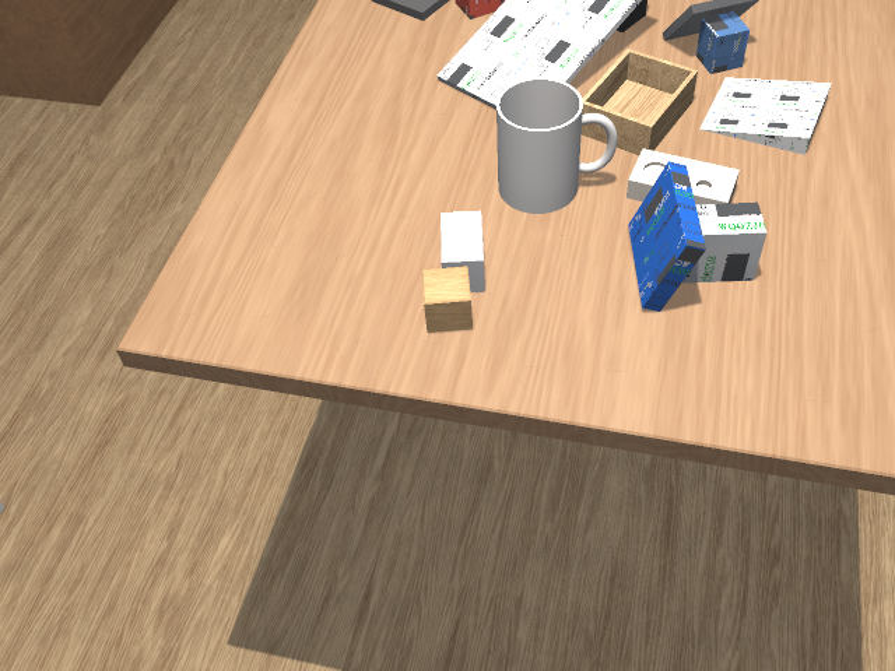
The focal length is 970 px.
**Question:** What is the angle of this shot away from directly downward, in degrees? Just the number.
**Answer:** 40

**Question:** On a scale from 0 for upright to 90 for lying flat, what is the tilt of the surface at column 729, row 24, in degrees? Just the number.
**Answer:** 90

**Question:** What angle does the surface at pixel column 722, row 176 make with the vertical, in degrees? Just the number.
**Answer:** 90

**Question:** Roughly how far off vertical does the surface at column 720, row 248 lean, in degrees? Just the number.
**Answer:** 0

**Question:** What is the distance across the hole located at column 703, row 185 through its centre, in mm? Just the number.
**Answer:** 15

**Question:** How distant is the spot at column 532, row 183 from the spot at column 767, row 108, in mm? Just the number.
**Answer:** 303

